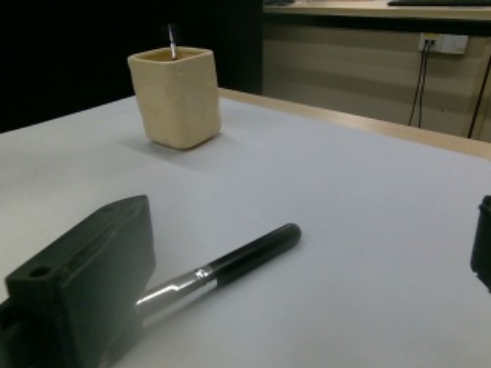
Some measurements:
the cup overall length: 13.9cm.
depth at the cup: 38.0cm.
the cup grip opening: 9.7cm.
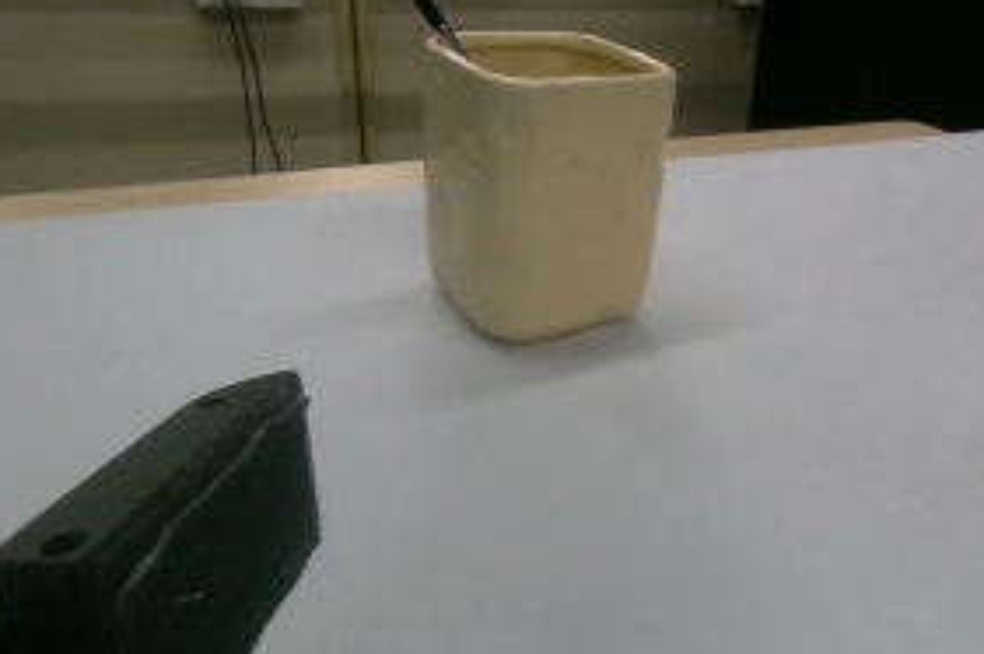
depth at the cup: 27.6cm.
